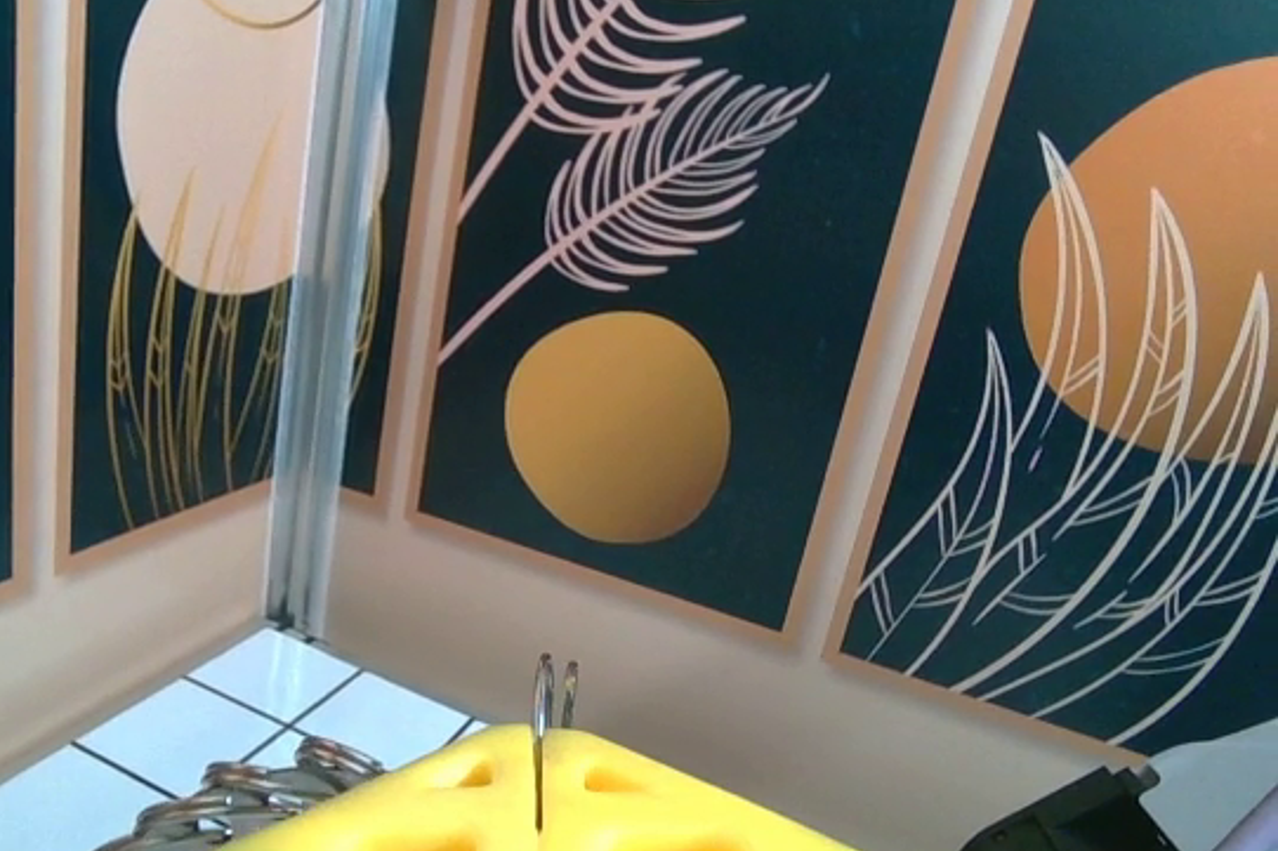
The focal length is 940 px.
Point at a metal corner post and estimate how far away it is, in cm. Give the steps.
Location: (359, 27)
Edge pixels: (300, 246), (366, 253)
Size in pixels = sqrt((366 - 300)^2 + (253 - 246)^2) = 66 px
True size: about 5.2 cm
Depth = focal length * true size / size in pixels = 940 * 5.2 / 66 = 74.1 cm
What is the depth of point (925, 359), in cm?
60.4
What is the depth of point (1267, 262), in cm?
52.0
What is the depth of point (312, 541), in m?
0.817
